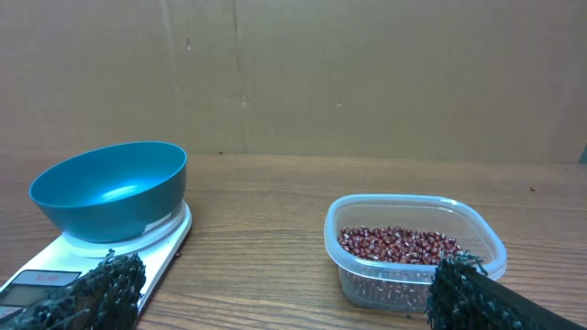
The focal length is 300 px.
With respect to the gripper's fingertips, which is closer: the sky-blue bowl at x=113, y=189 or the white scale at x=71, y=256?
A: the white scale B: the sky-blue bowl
A: the white scale
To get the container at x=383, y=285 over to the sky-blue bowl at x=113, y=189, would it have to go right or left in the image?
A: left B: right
A: left
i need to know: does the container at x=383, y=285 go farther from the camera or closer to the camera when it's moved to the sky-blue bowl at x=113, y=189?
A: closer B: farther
B: farther
